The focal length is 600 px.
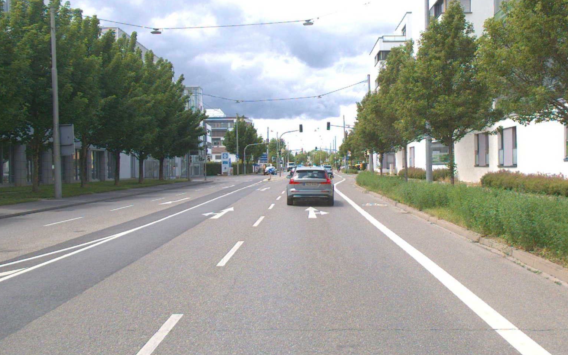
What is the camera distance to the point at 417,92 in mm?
21802

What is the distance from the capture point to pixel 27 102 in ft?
103

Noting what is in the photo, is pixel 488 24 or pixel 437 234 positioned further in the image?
pixel 437 234

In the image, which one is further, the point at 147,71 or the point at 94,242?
the point at 147,71

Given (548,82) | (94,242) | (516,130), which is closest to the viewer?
(548,82)

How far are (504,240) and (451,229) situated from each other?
10.2ft

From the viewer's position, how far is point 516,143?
35.7 metres

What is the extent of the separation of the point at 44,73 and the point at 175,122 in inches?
806

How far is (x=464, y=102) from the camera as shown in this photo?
74.8 ft

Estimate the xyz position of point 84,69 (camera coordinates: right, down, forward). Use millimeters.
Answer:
(-11694, -6028, 35786)

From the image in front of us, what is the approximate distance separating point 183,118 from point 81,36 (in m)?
22.0

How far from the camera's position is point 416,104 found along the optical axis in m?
21.6

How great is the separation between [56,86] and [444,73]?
21335 millimetres

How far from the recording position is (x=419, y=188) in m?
19.4

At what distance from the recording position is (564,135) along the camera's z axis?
2822cm

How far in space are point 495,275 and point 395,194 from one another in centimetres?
1542

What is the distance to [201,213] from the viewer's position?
62.4 ft

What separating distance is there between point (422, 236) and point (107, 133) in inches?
1330

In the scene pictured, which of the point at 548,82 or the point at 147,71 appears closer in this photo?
the point at 548,82

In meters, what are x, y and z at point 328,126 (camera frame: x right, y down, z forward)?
(5.52, -6.04, 73.88)

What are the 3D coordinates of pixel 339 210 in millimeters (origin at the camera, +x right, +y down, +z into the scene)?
(1817, 1016, 19514)

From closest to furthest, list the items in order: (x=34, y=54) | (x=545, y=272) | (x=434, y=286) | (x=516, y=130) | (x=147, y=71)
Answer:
(x=434, y=286), (x=545, y=272), (x=34, y=54), (x=516, y=130), (x=147, y=71)

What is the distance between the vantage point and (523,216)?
10031mm
